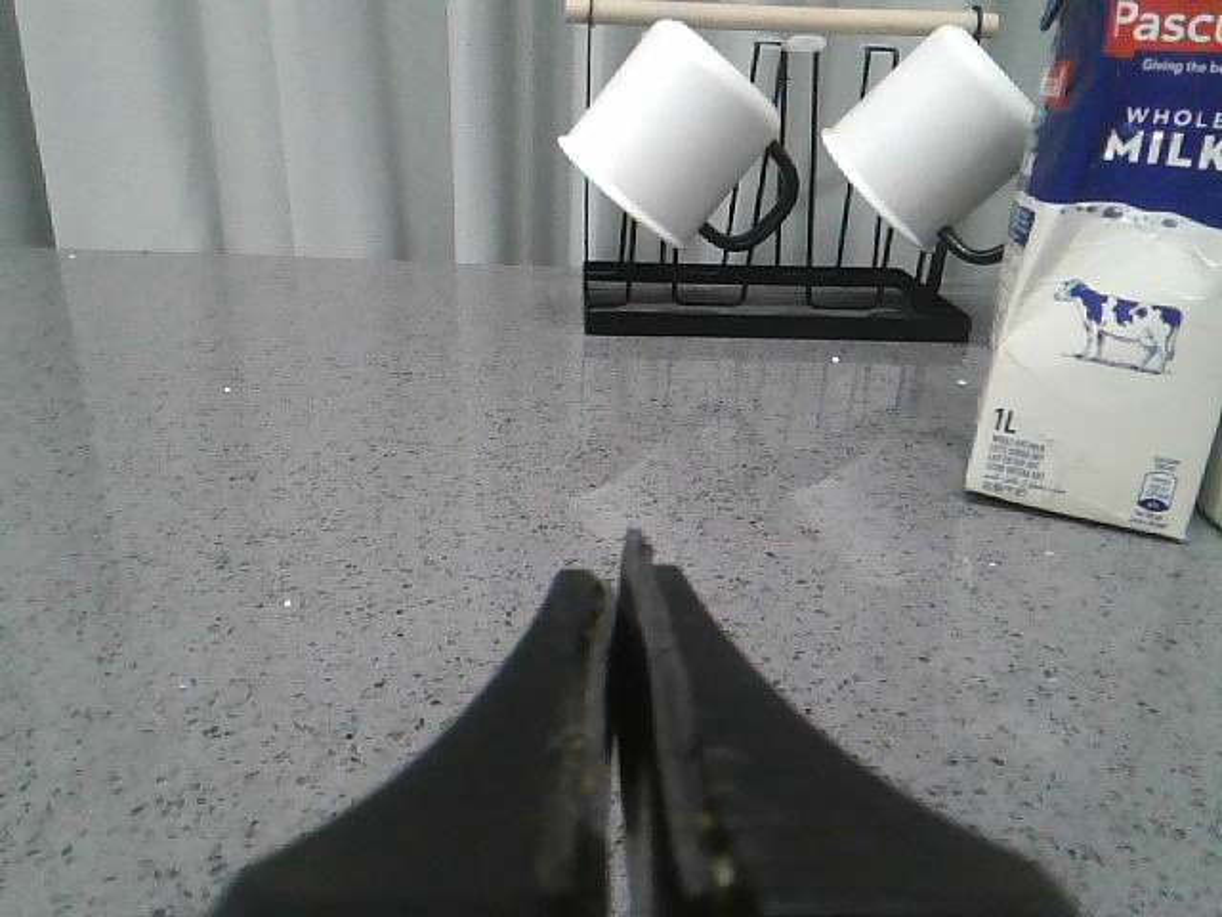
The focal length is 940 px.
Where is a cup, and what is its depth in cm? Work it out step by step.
Location: (930, 142)
Endpoints: (885, 80), (988, 195)
Span in the image = √((988 - 885)² + (195 - 80)²) = 154 px
Actual span ≈ 8.2 cm
Depth = focal length · actual span / span in the image = 940 · 8.2 / 154 = 50.1 cm
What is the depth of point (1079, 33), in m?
0.300
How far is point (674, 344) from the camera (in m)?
0.529
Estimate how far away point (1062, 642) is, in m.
0.275
